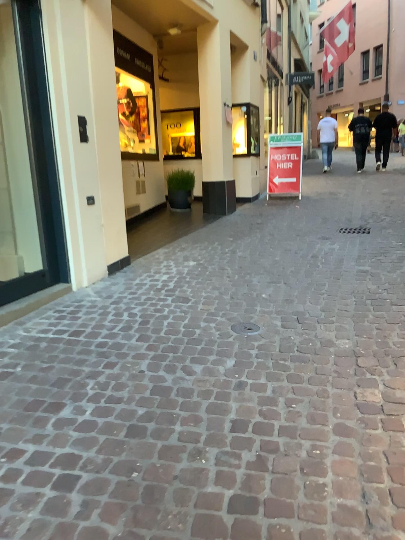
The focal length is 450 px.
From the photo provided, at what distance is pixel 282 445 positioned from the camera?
179cm

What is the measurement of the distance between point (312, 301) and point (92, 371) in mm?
1708

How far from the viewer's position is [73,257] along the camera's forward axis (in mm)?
3680

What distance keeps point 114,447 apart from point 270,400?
0.74m

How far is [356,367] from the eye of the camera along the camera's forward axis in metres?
2.37

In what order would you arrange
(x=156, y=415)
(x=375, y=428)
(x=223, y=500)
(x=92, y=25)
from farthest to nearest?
(x=92, y=25) > (x=156, y=415) > (x=375, y=428) > (x=223, y=500)

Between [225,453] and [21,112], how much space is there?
3.05 m

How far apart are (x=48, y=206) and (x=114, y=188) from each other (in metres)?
0.77

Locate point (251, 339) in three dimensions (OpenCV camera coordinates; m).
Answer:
(0.30, 0.46, 2.75)

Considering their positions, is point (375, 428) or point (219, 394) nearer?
point (375, 428)

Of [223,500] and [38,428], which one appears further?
[38,428]

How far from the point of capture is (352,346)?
8.56 ft

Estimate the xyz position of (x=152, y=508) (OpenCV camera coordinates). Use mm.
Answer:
(-167, 818, 1496)

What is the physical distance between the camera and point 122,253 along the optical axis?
4.40 meters

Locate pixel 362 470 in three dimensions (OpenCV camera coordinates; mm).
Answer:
(595, 762, 1649)

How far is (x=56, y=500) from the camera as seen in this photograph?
5.04ft

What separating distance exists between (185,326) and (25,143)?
6.57 ft

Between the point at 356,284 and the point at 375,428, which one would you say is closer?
the point at 375,428

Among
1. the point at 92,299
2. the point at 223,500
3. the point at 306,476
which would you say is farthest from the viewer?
the point at 92,299

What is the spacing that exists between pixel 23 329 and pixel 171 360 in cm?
111

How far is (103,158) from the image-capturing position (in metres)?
4.00

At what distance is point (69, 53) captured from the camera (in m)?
3.53

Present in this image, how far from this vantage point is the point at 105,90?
3984mm
